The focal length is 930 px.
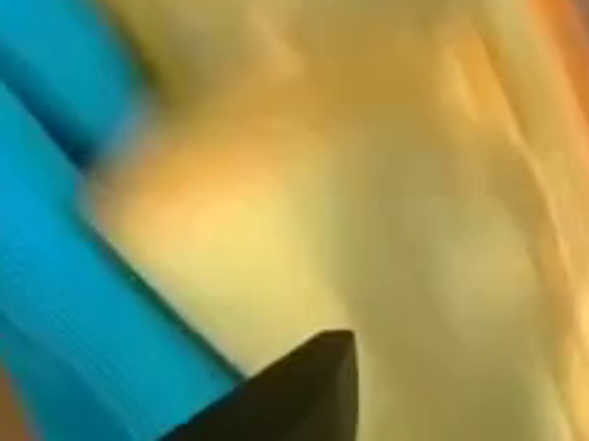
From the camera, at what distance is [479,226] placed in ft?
0.604

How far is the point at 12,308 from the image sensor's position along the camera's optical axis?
0.686 ft

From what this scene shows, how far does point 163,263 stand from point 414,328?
5.3 centimetres

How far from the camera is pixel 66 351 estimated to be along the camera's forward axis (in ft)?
0.685

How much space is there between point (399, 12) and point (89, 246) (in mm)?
81

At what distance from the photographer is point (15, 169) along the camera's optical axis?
0.678 ft

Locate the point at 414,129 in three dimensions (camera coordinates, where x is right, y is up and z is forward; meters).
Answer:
(0.024, 0.018, 0.180)

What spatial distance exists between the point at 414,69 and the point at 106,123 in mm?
71

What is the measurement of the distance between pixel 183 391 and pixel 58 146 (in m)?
0.059

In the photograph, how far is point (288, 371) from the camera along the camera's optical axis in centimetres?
9.5

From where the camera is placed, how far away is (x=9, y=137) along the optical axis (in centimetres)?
20.8

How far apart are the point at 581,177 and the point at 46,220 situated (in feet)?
0.375

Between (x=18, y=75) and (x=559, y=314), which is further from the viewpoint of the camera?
(x=18, y=75)

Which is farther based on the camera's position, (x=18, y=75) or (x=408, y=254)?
(x=18, y=75)

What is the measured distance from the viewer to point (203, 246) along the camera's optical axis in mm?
194

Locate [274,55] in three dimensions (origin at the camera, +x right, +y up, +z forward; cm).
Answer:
(-0.3, 3.5, 20.1)

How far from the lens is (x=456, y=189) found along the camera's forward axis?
0.182 metres

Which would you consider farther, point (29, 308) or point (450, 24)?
point (29, 308)

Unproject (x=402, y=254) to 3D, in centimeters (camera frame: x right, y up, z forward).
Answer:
(2.3, -0.7, 18.9)

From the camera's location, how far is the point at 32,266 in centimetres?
20.7

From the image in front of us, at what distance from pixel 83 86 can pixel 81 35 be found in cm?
1.1
